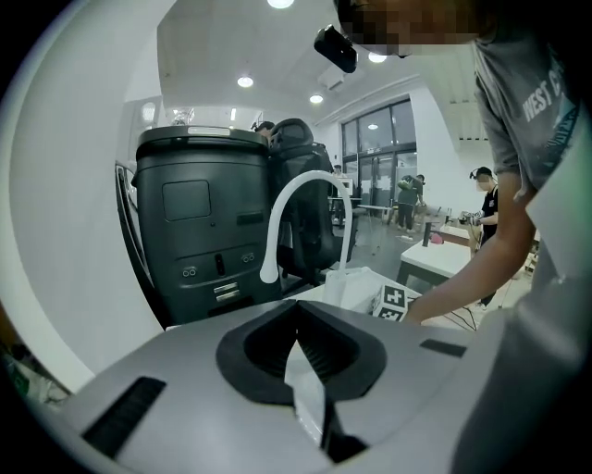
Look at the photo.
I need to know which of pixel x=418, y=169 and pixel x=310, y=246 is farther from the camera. Pixel x=418, y=169
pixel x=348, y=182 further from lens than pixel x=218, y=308 Yes
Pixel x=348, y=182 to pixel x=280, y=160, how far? 296.8 cm
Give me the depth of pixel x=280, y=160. 66.3 cm
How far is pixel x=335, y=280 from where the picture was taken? 33.7 cm
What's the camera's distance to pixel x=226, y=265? 50.2 cm
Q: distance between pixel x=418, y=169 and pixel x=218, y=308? 518.4 cm
